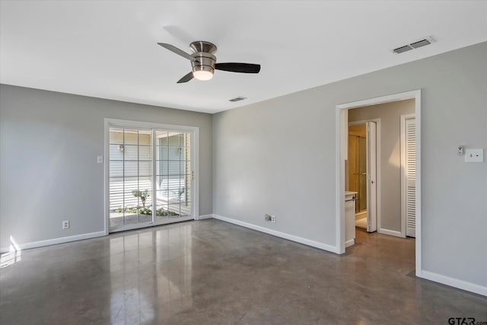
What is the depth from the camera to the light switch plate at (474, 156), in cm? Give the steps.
Opposite edges: (464, 155), (483, 155)
True span across the view ≈ 19.4 cm
Span in the image = 483 - 464 = 19 px
Focal length ≈ 260 px
Depth = focal length × true span / span in the image = 260 × 19.4 / 19 = 265.5 cm
